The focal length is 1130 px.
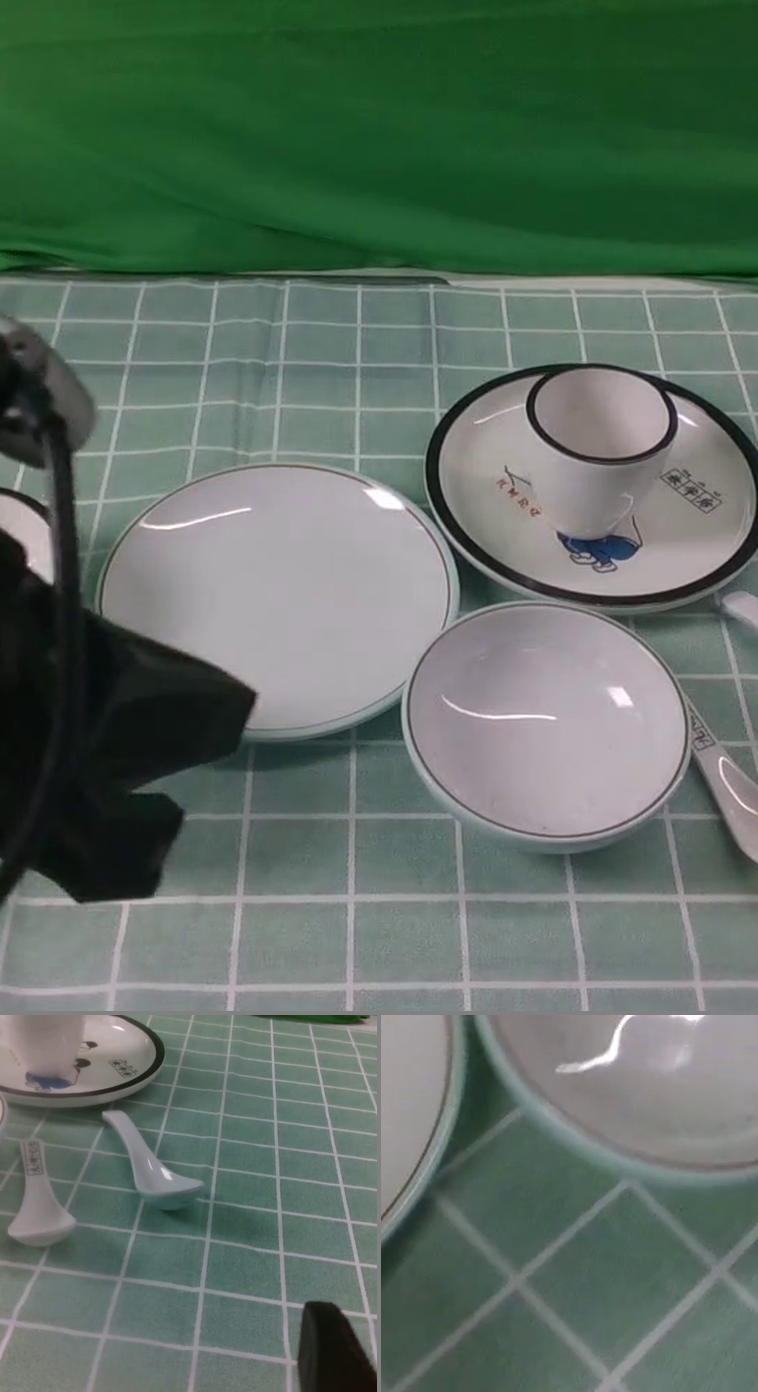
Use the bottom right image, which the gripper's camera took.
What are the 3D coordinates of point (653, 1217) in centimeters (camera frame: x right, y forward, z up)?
(2.6, 35.1, -0.4)

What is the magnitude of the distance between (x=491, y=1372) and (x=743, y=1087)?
127 mm

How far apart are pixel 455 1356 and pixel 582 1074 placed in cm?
10.0

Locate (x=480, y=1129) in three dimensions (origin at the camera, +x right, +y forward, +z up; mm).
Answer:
(-27, 353, 23)

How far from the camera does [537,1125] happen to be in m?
0.356

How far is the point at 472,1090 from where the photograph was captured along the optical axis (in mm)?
358

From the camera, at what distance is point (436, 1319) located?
32.8 cm

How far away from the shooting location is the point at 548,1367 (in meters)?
0.328

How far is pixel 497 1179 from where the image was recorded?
34.8cm

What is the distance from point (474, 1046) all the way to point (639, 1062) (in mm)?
54

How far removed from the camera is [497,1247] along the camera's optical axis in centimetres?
33.9

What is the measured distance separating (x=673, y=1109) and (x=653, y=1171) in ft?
0.209

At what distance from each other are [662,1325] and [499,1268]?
51 mm

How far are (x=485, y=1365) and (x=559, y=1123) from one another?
72 mm

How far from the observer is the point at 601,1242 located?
34.5 centimetres

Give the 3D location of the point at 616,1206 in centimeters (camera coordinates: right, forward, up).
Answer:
(1.5, 35.1, -0.1)

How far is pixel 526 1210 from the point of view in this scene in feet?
1.132

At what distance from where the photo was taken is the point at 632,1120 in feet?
1.185
